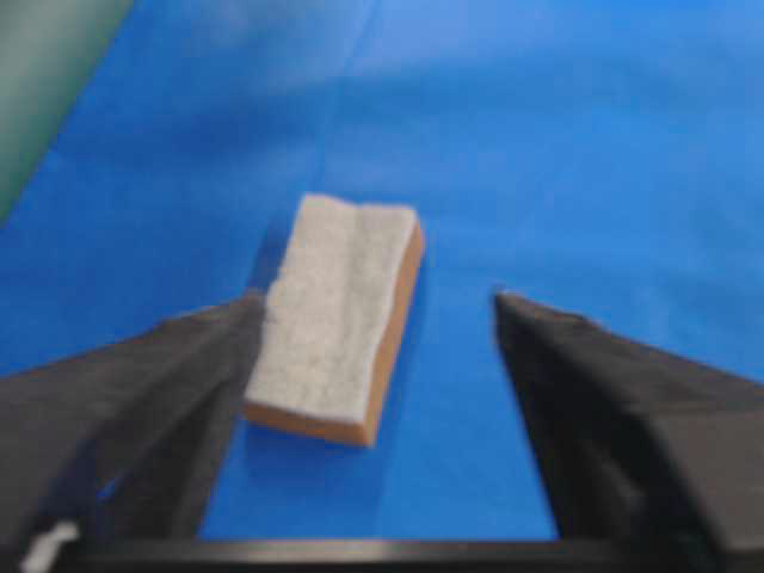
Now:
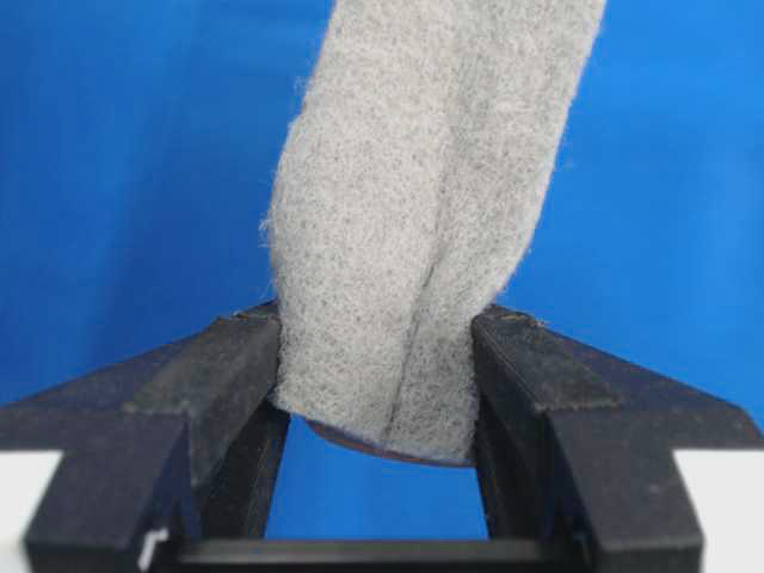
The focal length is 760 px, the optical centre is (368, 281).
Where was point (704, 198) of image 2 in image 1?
[650, 311]
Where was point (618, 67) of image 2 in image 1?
[590, 230]
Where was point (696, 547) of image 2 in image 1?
on the gripper
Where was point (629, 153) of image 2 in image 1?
[598, 282]
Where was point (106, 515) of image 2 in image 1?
on the gripper
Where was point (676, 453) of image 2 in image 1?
moved
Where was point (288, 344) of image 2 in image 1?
moved
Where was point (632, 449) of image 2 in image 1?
on the gripper
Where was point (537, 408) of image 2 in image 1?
on the gripper
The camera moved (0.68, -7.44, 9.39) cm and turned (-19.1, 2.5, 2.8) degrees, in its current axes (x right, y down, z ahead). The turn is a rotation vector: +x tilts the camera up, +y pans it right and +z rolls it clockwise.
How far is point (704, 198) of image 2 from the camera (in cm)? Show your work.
Match in image 1: (650, 311)
Lens distortion: small
With the camera's turn undone = (650, 311) rotated by (19.1, -2.5, -2.8) degrees = (620, 39)
Parallax in y = 39 − 198 = -159 px
Pixels from centre = 39 − 281 = -242 px
Depth = (focal length × move down − pixels from centre × move ahead) / parallax = (760 × (-7.44) − (-242) × 9.39) / (-159) = (-5654.4 − (-2272.38)) / (-159) = -3382.02 / (-159) = 21.3 cm
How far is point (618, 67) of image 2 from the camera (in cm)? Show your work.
Match in image 1: (590, 230)
Lens distortion: small
With the camera's turn undone = (590, 230) rotated by (19.1, -2.5, -2.8) degrees = (562, -49)
Parallax in y = -49 − 67 = -116 px
Pixels from centre = -49 − 281 = -330 px
Depth = (focal length × move down − pixels from centre × move ahead) / parallax = (760 × (-7.44) − (-330) × 9.39) / (-116) = (-5654.4 − (-3098.7)) / (-116) = -2555.7 / (-116) = 22.0 cm
